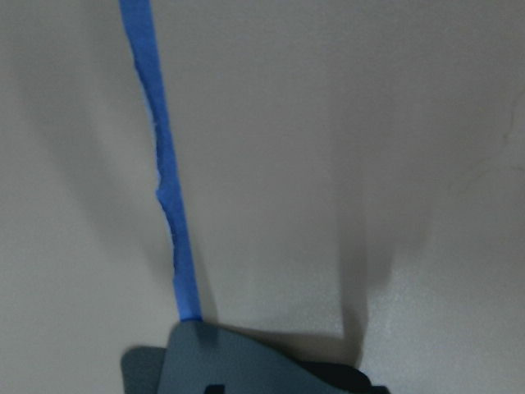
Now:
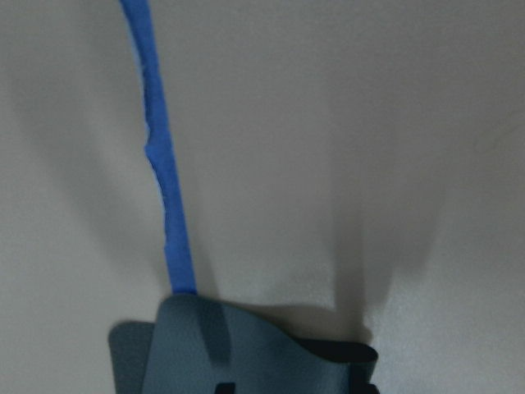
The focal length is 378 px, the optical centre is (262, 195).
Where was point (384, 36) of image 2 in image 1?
[364, 97]
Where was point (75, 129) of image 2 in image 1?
[95, 176]
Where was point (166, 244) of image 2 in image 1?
[174, 276]
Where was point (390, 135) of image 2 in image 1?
[373, 179]
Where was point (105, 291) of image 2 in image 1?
[119, 319]
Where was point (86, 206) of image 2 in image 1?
[103, 243]
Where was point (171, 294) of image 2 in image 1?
[179, 321]
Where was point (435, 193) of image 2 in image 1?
[416, 229]
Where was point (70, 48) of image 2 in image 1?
[92, 109]
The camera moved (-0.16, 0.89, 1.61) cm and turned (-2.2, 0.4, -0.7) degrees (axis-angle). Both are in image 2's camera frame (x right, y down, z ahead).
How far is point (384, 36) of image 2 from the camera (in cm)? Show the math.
Match in image 1: (364, 97)
Lens distortion: small
Corrected for the turn = (364, 97) rotated by (2.2, -0.4, 0.7) degrees = (364, 83)
Shift in y = 83 - 36 = 47 px
Pixels from centre = 83 - 195 = -112 px
Depth = (focal length * move down - pixels from centre * move ahead) / shift = (378 * 0.89 - (-112) * 1.61) / 47 = (336.42 - (-180.32)) / 47 = 516.74 / 47 = 11.0 cm
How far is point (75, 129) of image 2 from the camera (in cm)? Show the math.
Match in image 1: (95, 176)
Lens distortion: small
Corrected for the turn = (95, 176) rotated by (2.2, -0.4, 0.7) degrees = (92, 159)
Shift in y = 159 - 129 = 30 px
Pixels from centre = 159 - 195 = -36 px
Depth = (focal length * move down - pixels from centre * move ahead) / shift = (378 * 0.89 - (-36) * 1.61) / 30 = (336.42 - (-57.96)) / 30 = 394.38 / 30 = 13.1 cm
